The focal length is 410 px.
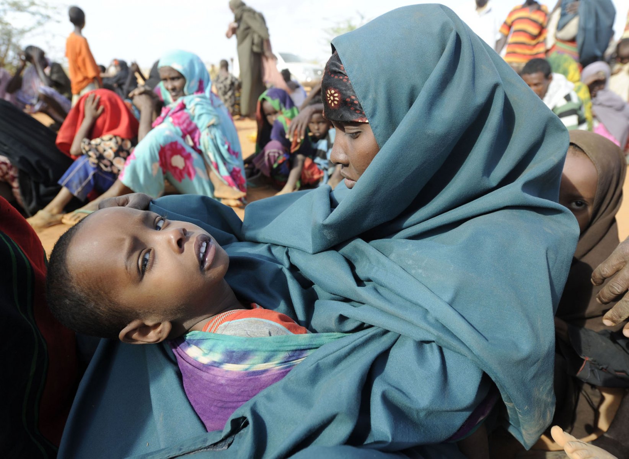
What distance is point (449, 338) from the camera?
128 cm

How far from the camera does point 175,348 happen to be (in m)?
1.54

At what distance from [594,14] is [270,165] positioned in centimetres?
662

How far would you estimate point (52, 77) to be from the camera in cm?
1170

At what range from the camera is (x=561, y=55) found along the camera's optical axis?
24.8ft

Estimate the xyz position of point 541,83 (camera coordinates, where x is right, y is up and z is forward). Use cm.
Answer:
(312, 201, 565)

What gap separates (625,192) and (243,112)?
971cm

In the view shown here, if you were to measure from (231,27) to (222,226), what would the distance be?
1027 centimetres

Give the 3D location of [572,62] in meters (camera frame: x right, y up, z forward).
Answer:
(4.67, 3.02, 7.46)

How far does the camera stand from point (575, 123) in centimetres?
568

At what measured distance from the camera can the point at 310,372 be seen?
4.28 feet

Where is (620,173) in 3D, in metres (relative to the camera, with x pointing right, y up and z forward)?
(1.61, 0.29, 2.17)

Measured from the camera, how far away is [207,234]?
1661 millimetres

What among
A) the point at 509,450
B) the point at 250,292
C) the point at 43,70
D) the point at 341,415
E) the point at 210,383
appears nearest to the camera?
the point at 341,415

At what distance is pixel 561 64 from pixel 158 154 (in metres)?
7.15

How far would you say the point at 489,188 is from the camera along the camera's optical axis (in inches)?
61.6

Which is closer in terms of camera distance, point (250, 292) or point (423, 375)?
point (423, 375)

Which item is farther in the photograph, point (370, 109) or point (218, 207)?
point (218, 207)

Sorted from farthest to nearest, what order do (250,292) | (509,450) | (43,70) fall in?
(43,70)
(509,450)
(250,292)

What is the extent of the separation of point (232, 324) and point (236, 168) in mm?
4565

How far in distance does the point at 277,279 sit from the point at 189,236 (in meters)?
0.41

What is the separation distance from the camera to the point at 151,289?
4.74 feet
